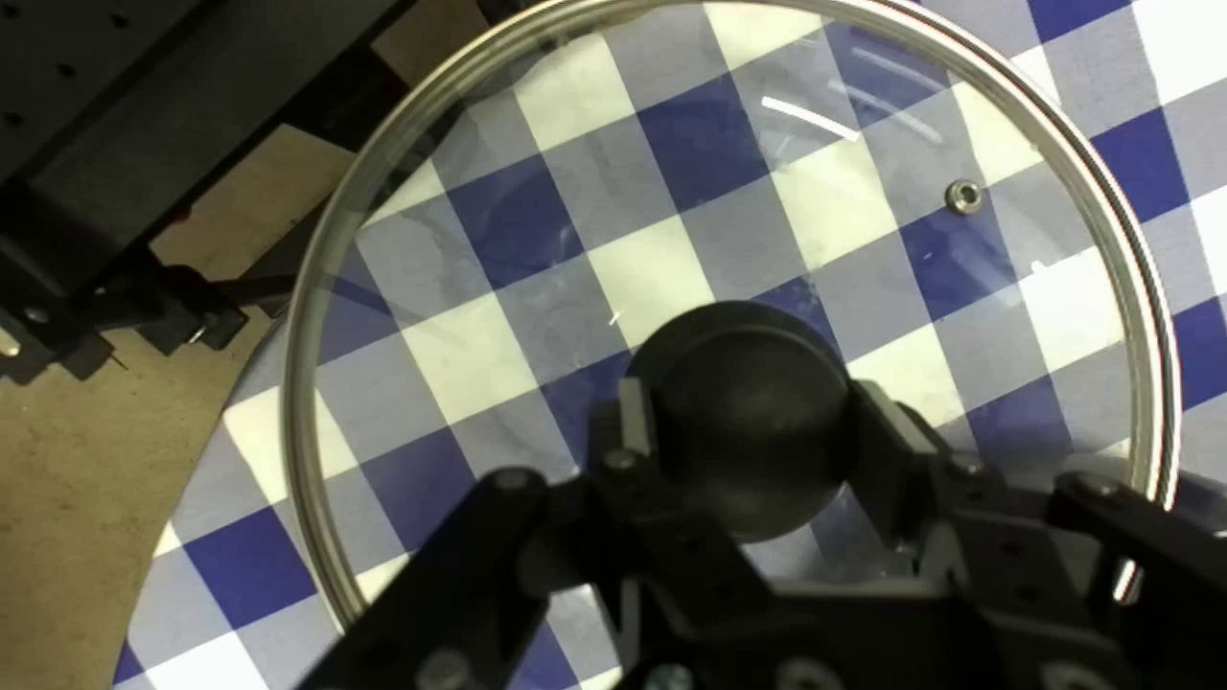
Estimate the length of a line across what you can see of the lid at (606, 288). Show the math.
True size: about 23.4 cm
Opposite edges: (290, 336), (1129, 210)
Size in pixels = sqrt((1129 - 290)^2 + (336 - 210)^2) = 848 px
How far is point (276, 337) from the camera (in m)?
0.289
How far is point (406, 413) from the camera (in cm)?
28.9
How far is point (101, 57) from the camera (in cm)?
24.9
